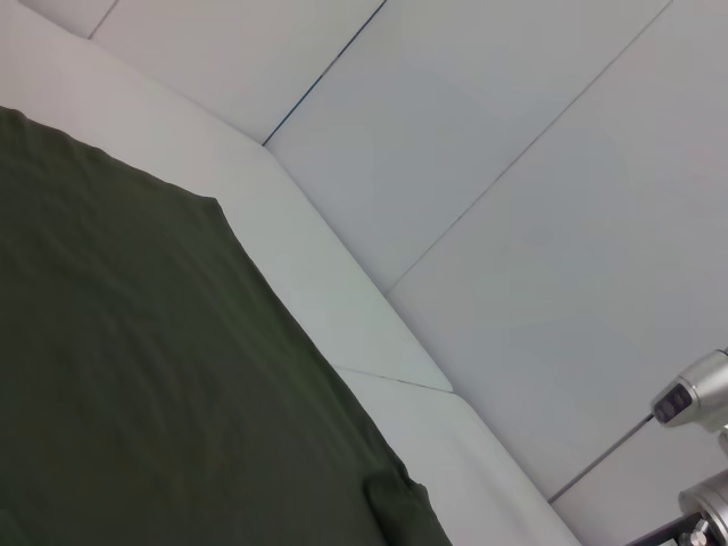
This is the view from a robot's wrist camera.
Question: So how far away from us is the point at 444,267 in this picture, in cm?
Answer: 104.1 cm

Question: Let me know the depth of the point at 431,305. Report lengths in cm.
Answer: 104.0 cm

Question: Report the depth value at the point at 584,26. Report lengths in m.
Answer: 0.994 m

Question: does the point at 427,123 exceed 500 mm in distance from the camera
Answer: yes

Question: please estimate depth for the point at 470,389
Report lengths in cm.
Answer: 98.1 cm

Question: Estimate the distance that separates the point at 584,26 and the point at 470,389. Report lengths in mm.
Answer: 541 mm

